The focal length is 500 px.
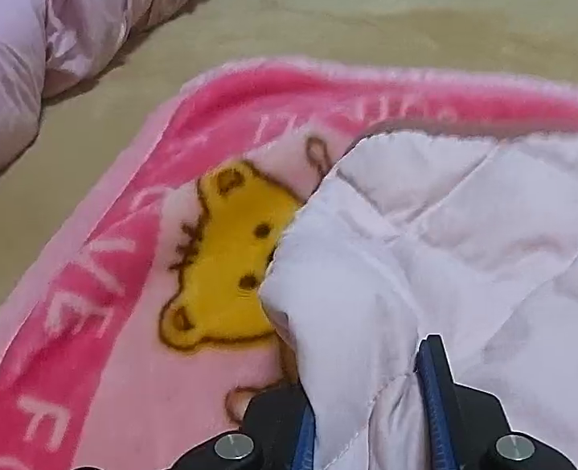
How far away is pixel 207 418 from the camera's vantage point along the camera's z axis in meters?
0.253

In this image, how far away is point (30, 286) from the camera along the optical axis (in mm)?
334

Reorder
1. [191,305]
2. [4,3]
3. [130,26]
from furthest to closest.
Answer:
[130,26], [4,3], [191,305]

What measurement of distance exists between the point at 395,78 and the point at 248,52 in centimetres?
25.2

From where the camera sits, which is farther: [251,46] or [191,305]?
[251,46]

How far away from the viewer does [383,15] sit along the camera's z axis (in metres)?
0.731

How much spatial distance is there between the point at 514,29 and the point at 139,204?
0.620 metres

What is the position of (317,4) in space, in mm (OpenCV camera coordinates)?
(40, -409, 816)

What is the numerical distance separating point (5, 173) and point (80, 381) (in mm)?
328

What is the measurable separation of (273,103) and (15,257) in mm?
287

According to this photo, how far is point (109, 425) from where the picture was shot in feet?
0.838

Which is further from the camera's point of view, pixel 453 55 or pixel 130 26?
pixel 130 26

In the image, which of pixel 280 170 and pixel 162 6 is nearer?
pixel 280 170

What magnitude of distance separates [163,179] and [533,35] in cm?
59.0

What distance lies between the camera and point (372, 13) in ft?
2.460

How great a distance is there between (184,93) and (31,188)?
190 mm

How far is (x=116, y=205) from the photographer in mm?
387

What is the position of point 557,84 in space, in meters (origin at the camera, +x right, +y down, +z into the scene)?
(0.317, -0.185, 0.513)

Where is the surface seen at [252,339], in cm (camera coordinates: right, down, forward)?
(-2.2, 6.1, 28.9)

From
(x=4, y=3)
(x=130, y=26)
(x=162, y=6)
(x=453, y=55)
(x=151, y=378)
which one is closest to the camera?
(x=151, y=378)

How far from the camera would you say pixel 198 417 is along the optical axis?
0.254 m

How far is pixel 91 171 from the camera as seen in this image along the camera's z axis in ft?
1.524

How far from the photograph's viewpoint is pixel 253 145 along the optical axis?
42.3cm
